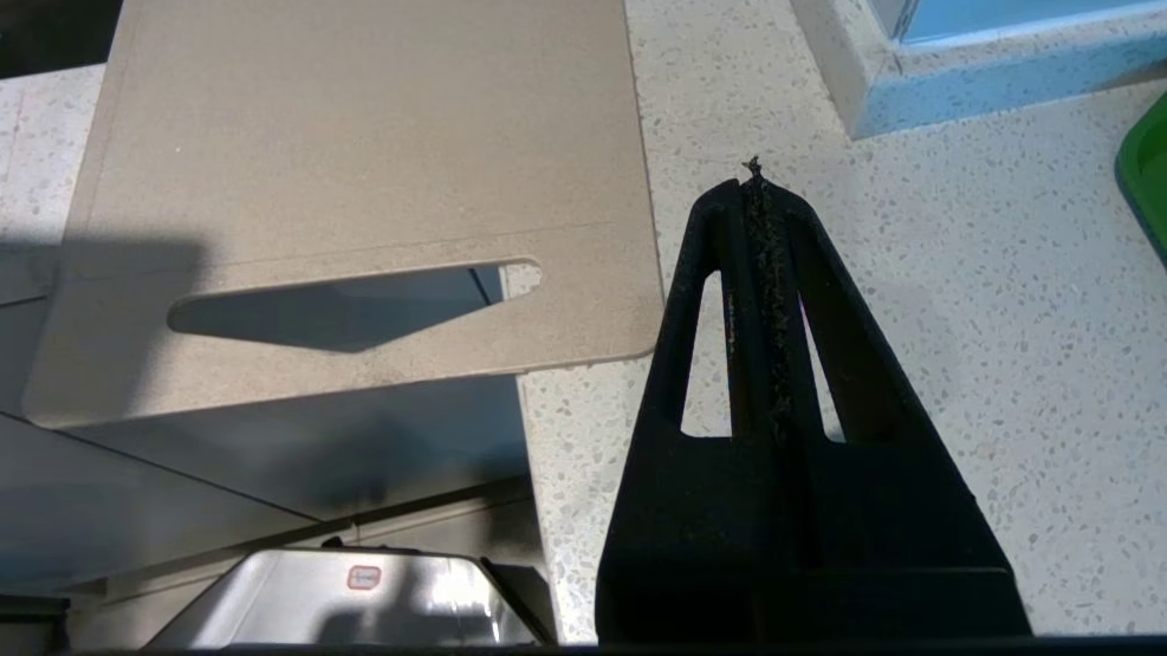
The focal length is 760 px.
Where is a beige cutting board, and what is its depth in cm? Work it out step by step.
Position in the image: (368, 122)
Edges: (94, 122), (629, 56)
Apparent size = √((629 − 94)² + (122 − 56)²) = 539 px
Physical size ≈ 26.0 cm
Distance from the camera = focal length × physical size / apparent size = 760 × 26.0 / 539 = 36.7 cm
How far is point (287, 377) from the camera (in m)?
0.302
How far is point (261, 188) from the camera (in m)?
0.346
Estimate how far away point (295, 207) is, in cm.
34.2
